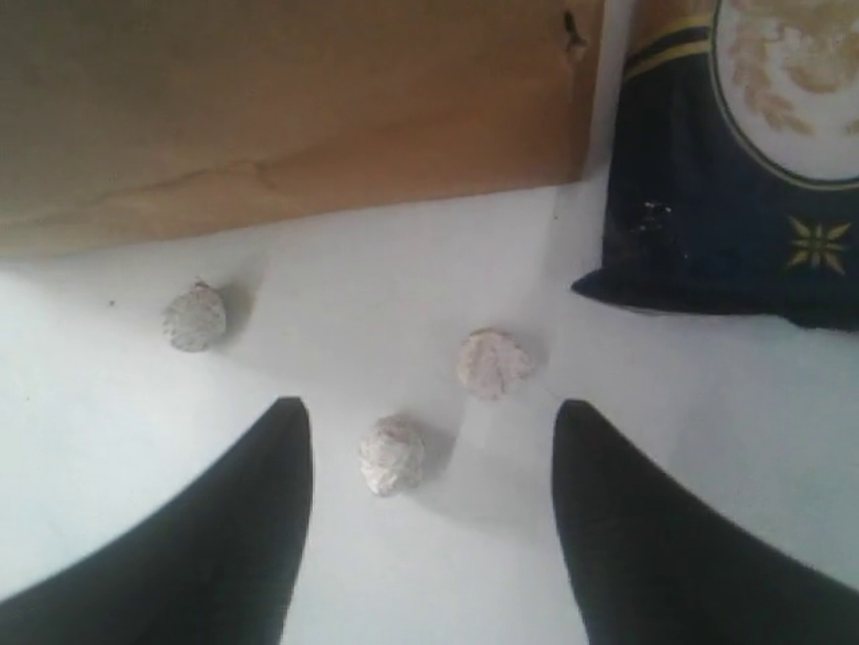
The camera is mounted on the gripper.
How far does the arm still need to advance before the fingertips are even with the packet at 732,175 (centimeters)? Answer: 5.0 cm
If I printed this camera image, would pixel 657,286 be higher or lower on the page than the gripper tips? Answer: higher
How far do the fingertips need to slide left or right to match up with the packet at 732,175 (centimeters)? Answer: 6.8 cm right
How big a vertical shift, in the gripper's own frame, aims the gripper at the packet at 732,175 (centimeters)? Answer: 4.6 cm up
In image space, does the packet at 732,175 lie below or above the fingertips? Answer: above
